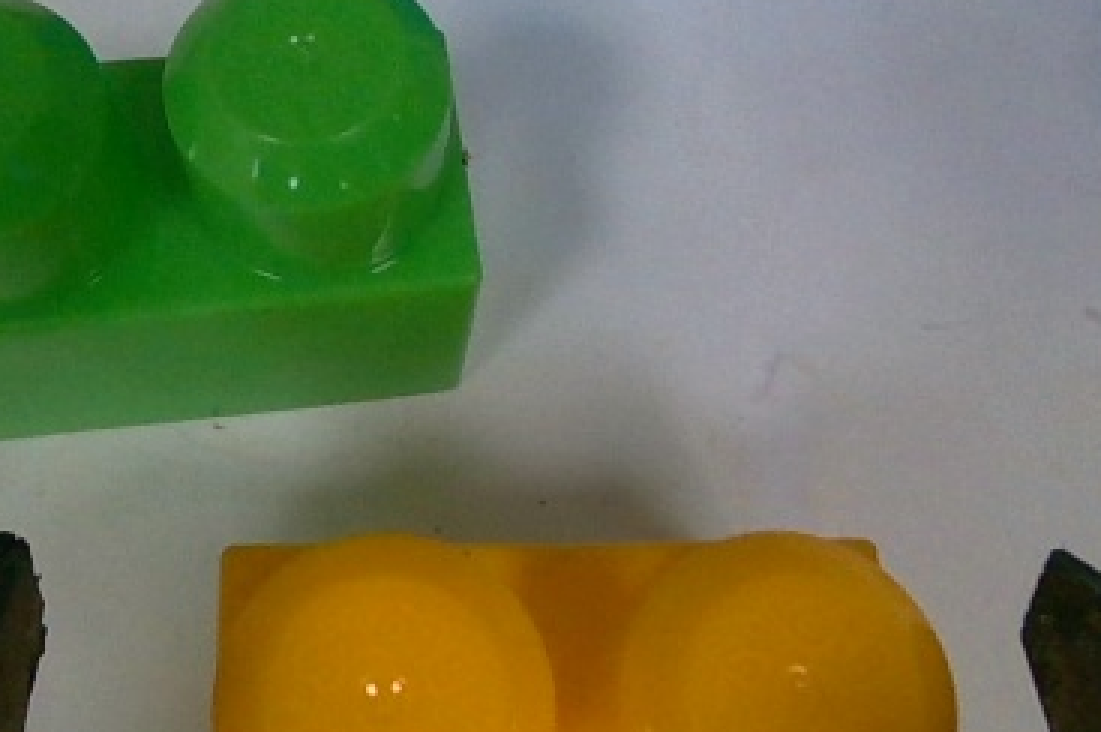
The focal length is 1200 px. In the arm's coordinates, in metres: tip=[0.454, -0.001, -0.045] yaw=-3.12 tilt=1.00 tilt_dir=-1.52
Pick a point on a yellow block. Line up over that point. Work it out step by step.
Yellow block: at (571, 715)
Going straight down, the gripper lands at: (528, 596)
Error right in the picture ≈ 0.003 m
Error up in the picture ≈ -0.010 m
Picture right, in the arm's axes = (cos(yaw), sin(yaw)) = (cos(-3.12), sin(-3.12)) = (-1.000, -0.022)
Picture up, in the arm's axes = (-sin(yaw), cos(yaw)) = (0.022, -1.000)
Move = error right * picture right + error up * picture up = 0.003 * (-1.000, -0.022) + (-0.010) * (0.022, -1.000) = (-0.003, 0.010) m
Target = tip + move = (0.454, -0.001) + (-0.003, 0.010) = (0.451, 0.009) m
Distance to move = sqrt((-0.003)^2 + 0.010^2) = 0.010 m
Lined up already (within 0.02 m)? 0.010 < 0.02, so yes
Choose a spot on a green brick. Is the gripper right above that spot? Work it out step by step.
Green brick: at (178, 211)
Going straight down, the gripper lands at: (528, 596)
Error right in the picture ≈ -0.034 m
Error up in the picture ≈ 0.038 m
Picture right, in the arm's axes = (cos(yaw), sin(yaw)) = (cos(-3.12), sin(-3.12)) = (-1.000, -0.022)
Picture up, in the arm's axes = (-sin(yaw), cos(yaw)) = (0.022, -1.000)
Move = error right * picture right + error up * picture up = -0.034 * (-1.000, -0.022) + 0.038 * (0.022, -1.000) = (0.035, -0.037) m
Target = tip + move = (0.454, -0.001) + (0.035, -0.037) = (0.489, -0.038) m
Distance to move = sqrt(0.035^2 + (-0.037)^2) = 0.051 m
Lined up (within 0.02 m)? 0.051 >= 0.02, so no
